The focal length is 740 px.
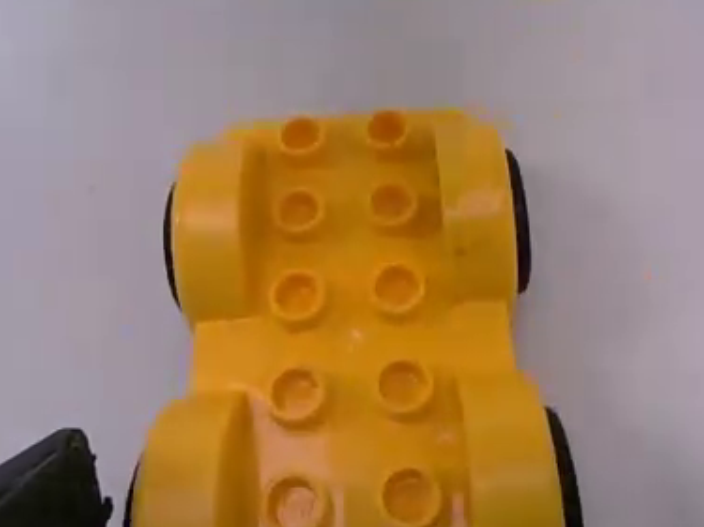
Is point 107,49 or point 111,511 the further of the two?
point 107,49

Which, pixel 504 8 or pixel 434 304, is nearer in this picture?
pixel 434 304

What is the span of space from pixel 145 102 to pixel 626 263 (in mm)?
116

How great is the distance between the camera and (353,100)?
0.17 metres

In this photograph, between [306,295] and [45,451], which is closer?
[45,451]

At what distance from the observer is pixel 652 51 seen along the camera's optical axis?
167 millimetres

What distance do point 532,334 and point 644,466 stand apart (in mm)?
29

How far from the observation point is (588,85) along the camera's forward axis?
164mm

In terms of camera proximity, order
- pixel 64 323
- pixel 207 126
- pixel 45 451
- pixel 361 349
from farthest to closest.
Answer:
pixel 207 126 → pixel 64 323 → pixel 361 349 → pixel 45 451

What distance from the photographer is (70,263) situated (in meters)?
0.16

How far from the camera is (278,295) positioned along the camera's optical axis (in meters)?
0.12

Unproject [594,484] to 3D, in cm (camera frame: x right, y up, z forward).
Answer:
(4.1, -3.7, 12.4)

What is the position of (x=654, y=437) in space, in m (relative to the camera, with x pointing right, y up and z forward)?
(0.052, -0.030, 0.126)

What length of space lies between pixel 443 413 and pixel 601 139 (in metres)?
0.08

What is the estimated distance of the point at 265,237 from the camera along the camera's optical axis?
0.13 m

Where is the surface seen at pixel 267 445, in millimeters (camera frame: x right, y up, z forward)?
(-12, -26, 110)

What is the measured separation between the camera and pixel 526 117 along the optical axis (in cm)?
16.2

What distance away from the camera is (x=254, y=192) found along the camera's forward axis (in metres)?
0.13

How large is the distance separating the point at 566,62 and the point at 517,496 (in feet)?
0.36

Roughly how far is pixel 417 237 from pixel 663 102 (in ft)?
0.25

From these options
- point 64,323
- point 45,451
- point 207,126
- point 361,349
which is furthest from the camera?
point 207,126

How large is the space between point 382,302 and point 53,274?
78 mm

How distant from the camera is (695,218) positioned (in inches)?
5.70
